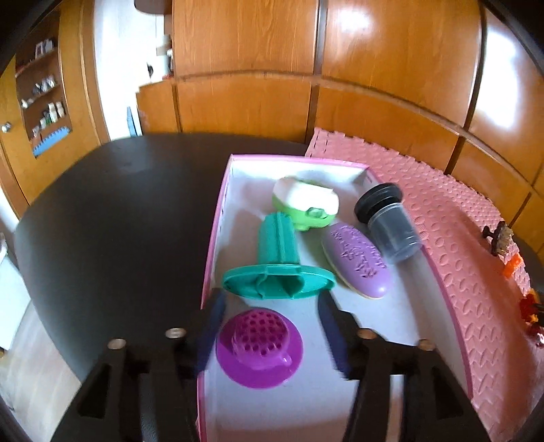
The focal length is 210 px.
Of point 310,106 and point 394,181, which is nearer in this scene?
point 394,181

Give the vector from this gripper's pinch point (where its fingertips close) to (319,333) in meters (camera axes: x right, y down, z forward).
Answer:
(0.034, 0.033, 0.003)

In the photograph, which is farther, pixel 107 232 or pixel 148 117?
pixel 148 117

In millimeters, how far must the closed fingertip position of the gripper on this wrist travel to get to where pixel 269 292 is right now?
14

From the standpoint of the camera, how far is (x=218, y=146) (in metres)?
0.42

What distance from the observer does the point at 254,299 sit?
14.9cm

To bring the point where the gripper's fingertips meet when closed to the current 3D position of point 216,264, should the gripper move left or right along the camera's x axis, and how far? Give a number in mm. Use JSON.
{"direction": "left", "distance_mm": 44}

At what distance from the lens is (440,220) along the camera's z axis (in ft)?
0.80

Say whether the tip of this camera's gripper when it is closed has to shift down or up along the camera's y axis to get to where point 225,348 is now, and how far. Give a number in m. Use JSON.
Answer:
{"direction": "down", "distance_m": 0.038}

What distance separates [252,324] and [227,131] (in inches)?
20.98

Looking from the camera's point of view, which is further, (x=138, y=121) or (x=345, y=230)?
(x=138, y=121)

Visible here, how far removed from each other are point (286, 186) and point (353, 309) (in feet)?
0.36

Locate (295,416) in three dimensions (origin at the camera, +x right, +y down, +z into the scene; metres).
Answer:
(0.015, 0.110, 0.093)

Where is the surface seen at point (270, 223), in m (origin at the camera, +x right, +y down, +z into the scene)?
(0.000, -0.010, 0.153)

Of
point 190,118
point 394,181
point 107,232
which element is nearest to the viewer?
point 107,232

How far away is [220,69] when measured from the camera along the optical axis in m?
0.38

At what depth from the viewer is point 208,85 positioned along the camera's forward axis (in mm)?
417

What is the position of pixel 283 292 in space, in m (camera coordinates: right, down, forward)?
(0.009, 0.040, 0.147)

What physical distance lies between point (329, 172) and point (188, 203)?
0.19 m

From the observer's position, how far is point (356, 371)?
62 mm

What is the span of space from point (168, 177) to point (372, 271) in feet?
1.11

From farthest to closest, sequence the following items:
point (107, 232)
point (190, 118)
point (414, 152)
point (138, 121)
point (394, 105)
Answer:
point (138, 121)
point (190, 118)
point (414, 152)
point (394, 105)
point (107, 232)

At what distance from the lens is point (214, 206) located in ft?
0.86

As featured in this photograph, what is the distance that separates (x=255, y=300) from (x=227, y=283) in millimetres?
29

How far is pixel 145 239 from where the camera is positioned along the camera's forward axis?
22.1 cm

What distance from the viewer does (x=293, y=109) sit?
16.52 inches

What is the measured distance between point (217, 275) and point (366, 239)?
125 mm
